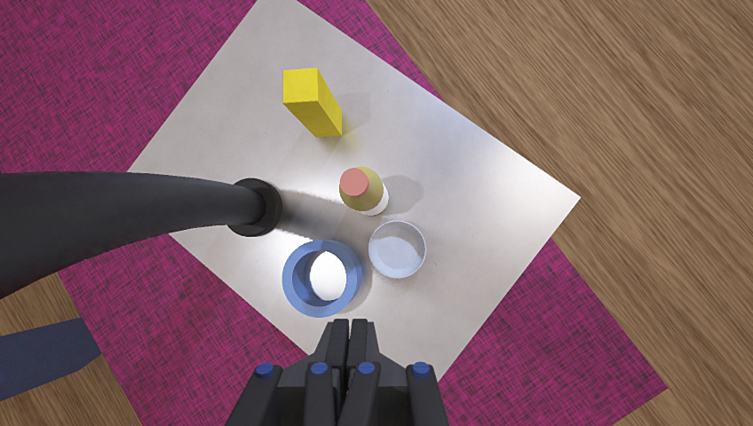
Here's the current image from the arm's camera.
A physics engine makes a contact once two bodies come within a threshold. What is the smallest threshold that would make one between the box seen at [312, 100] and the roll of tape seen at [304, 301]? 16 cm
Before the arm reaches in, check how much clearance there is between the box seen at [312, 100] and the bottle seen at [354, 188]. 8 cm
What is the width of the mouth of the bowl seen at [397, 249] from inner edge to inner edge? 8 cm
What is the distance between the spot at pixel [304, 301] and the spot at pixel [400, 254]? 15 cm
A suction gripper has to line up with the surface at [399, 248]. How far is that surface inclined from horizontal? 0 degrees
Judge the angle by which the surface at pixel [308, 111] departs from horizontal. 90 degrees
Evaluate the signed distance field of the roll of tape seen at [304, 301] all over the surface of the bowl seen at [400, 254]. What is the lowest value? 2 cm
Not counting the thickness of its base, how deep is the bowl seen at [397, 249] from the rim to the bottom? 2 cm
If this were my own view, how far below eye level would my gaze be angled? 82 degrees
